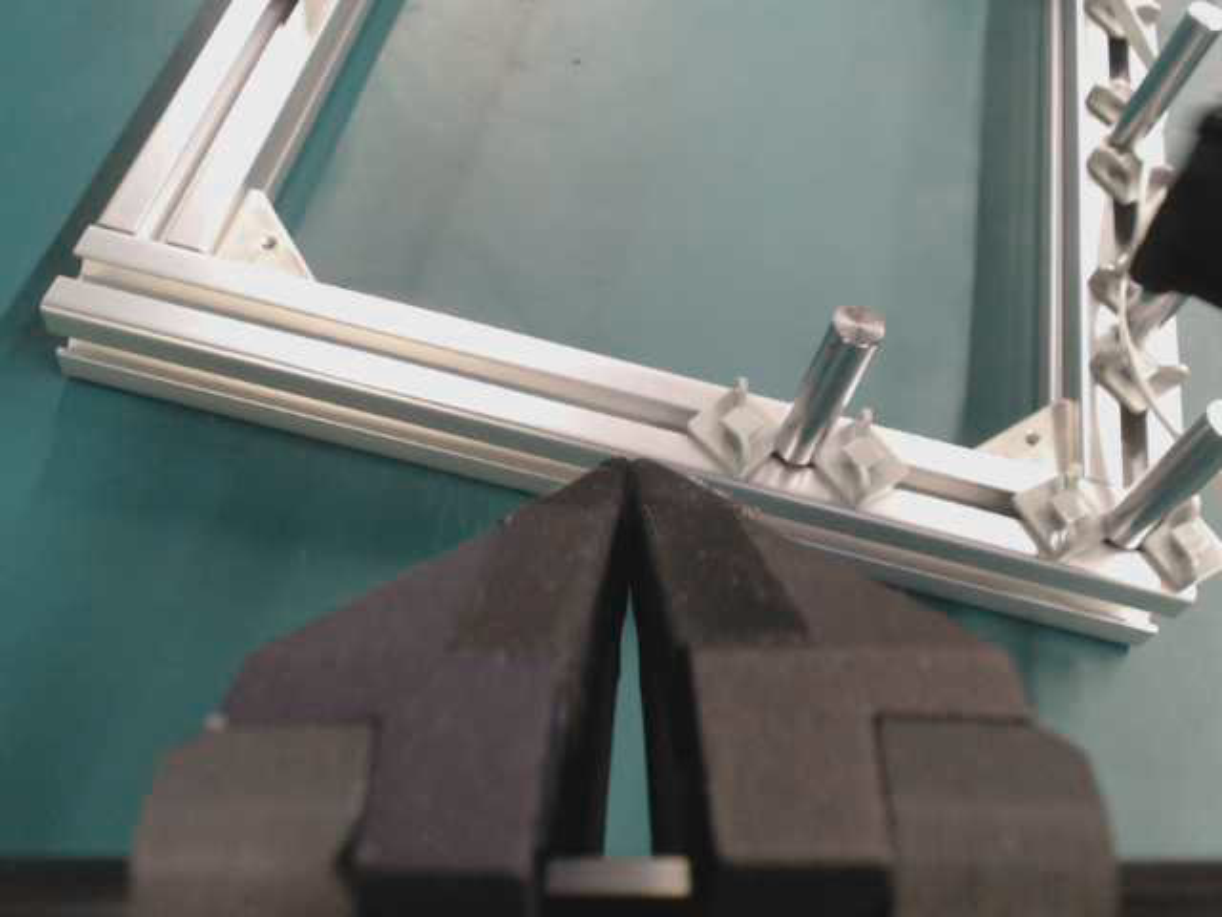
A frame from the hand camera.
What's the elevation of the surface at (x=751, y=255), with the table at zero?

about 0.0 cm

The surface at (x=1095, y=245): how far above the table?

about 2.8 cm

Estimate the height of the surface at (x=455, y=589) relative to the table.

about 21.1 cm

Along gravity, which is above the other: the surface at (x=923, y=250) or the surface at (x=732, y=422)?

the surface at (x=732, y=422)

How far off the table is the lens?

about 28.7 cm

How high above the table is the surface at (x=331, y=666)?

about 21.9 cm

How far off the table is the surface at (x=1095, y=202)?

about 2.9 cm

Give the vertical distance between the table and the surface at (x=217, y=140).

about 2.0 cm

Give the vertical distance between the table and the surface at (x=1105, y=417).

about 2.6 cm

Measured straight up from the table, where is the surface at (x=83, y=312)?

about 2.7 cm

